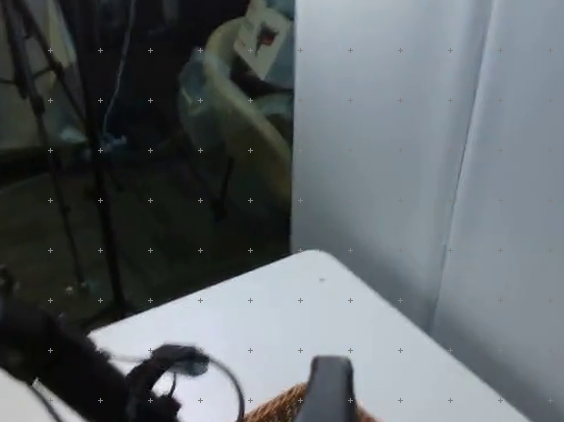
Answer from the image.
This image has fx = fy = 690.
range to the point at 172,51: 10.7 feet
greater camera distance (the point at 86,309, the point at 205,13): the point at 205,13
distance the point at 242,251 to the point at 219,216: 0.8 feet
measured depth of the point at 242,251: 8.4 feet
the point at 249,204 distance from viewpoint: 9.3 feet
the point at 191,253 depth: 8.3 feet
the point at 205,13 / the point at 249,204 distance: 3.0 feet
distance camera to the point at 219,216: 9.1 feet
